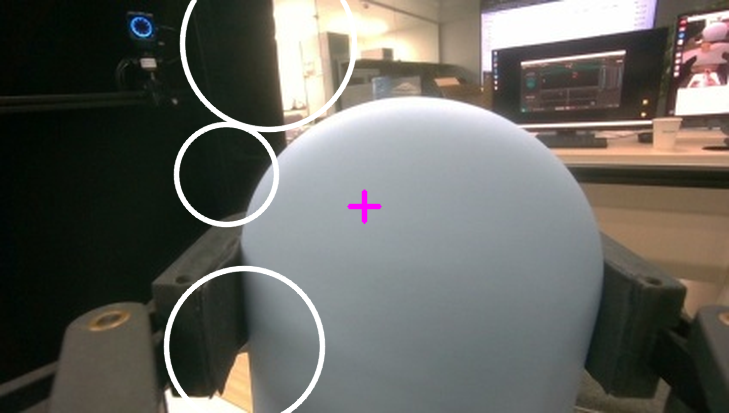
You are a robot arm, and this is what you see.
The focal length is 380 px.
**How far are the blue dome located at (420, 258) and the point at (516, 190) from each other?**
0.022 metres

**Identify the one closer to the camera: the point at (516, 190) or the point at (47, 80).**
the point at (516, 190)

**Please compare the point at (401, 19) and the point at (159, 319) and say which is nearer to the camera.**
the point at (159, 319)

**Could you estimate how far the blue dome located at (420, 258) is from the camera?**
0.066 metres

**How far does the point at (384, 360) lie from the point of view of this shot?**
0.067 metres

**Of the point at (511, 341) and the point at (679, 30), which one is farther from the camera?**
the point at (679, 30)

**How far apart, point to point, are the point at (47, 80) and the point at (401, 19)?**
4.165 metres

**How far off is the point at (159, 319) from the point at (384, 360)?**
0.041 metres

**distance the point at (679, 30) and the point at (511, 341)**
1.736 metres

